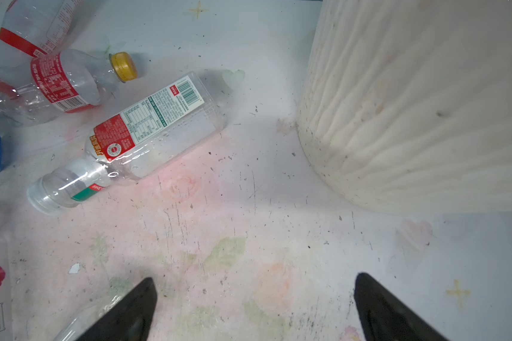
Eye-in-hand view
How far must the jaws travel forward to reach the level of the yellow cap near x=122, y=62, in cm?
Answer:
22.1cm
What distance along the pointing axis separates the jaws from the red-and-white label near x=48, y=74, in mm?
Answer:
183mm
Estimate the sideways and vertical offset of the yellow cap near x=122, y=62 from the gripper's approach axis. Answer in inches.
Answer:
6.6in to the left, 3.4in up
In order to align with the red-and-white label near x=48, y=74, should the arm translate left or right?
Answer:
left
